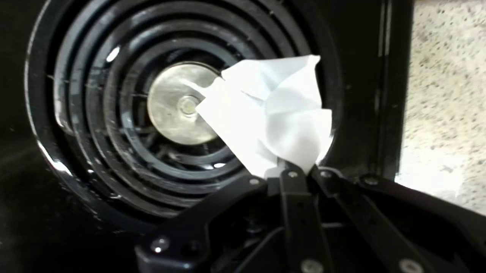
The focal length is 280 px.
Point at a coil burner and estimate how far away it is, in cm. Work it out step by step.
Position in the image: (178, 114)
Endpoints: (181, 144), (182, 63)
Span in pixels = sqrt((182 - 181)^2 + (144 - 63)^2) = 81 px
True span ≈ 5.9 cm
Depth = focal length * true span / span in pixels = 280 * 5.9 / 81 = 20.4 cm
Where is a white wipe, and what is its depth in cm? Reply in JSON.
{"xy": [265, 117], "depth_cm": 14.5}
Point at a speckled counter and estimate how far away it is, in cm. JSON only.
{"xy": [444, 95], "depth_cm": 28.3}
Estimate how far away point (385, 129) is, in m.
0.226
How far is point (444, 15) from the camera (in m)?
0.264
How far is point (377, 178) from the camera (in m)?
0.121
